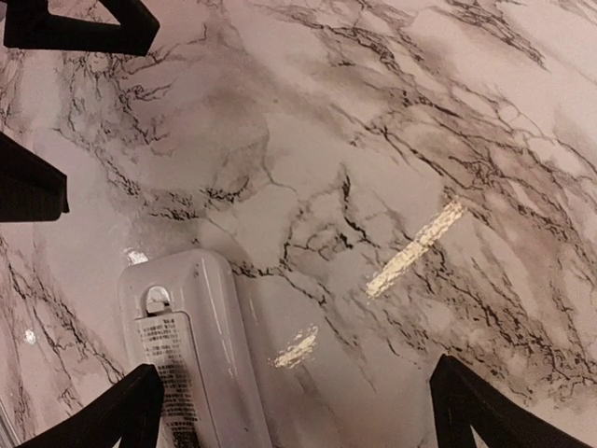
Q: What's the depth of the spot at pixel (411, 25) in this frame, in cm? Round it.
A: 14 cm
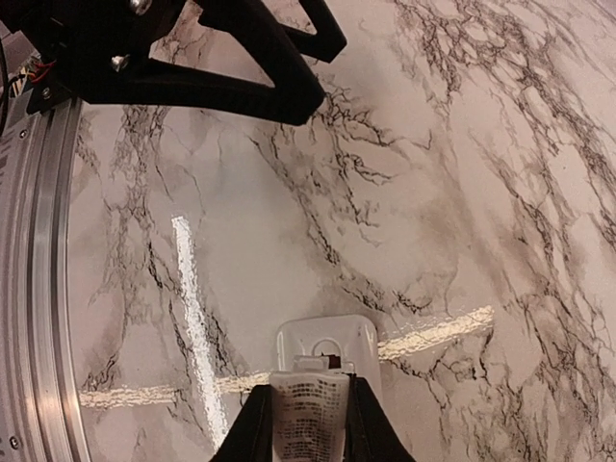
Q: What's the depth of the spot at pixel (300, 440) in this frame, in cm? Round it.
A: 9 cm
